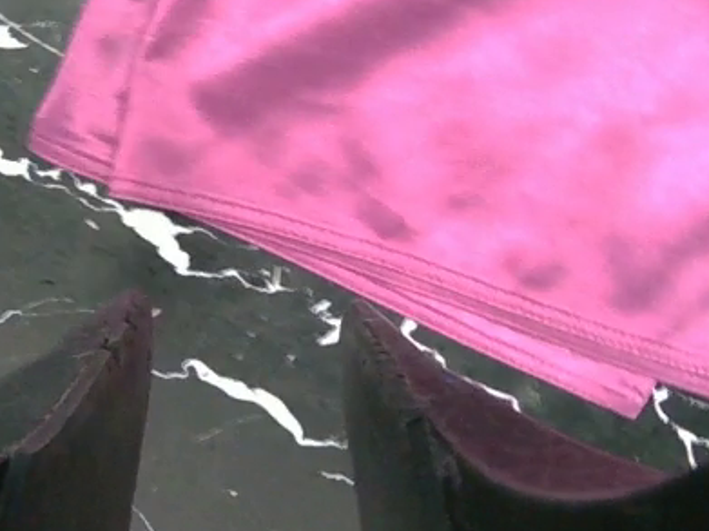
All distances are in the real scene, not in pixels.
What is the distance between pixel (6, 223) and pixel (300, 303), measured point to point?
10.2cm

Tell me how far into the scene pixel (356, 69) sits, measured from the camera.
24.8cm

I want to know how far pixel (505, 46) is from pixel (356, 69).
4.7cm

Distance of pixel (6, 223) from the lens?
24.8cm

